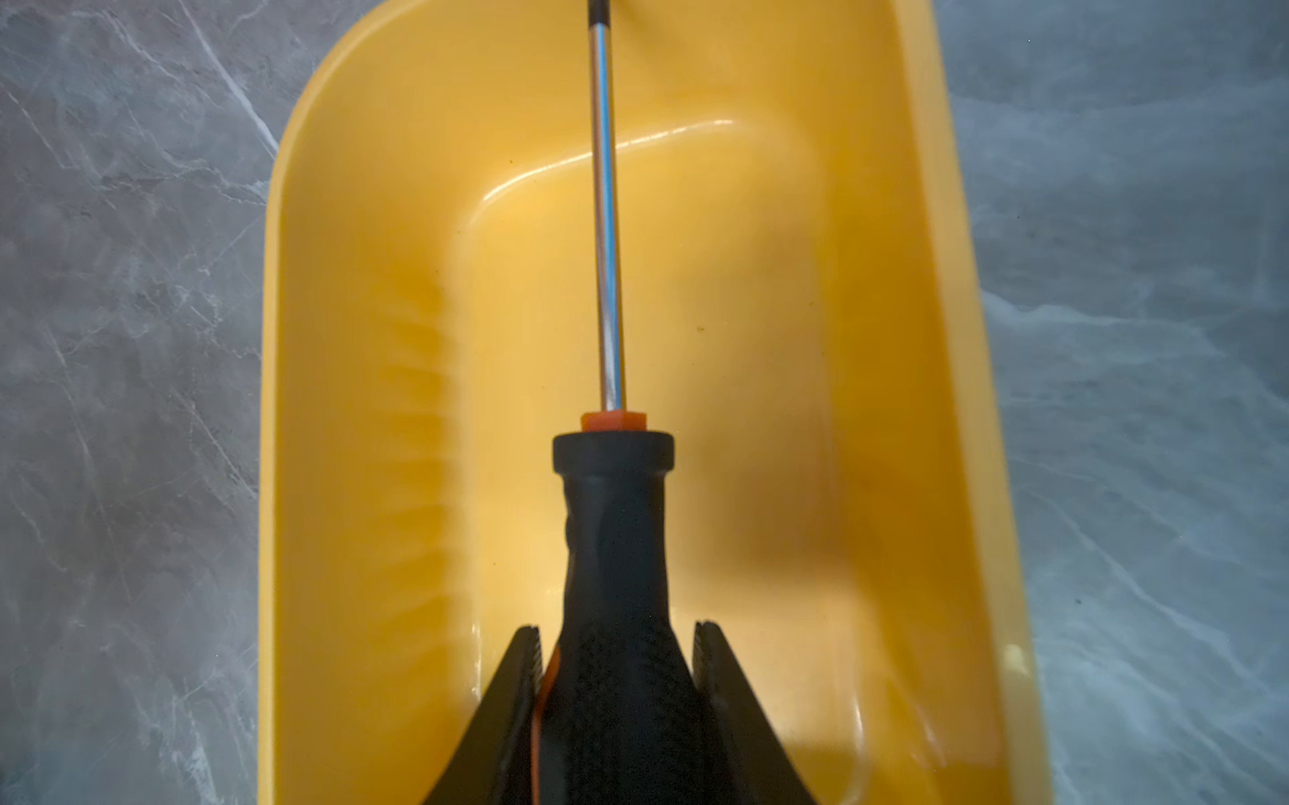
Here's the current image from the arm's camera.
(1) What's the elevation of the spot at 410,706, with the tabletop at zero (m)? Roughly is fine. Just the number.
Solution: 0.03
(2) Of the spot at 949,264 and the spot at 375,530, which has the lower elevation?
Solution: spot at 375,530
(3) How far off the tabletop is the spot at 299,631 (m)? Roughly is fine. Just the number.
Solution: 0.06
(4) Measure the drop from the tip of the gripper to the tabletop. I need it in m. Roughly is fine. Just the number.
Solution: 0.06
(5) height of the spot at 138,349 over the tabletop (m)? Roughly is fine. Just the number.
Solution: 0.00
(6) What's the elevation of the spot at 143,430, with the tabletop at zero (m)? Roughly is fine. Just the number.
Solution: 0.00
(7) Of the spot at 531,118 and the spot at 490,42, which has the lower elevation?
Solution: spot at 531,118
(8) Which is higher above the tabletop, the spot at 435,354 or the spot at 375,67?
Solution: spot at 375,67
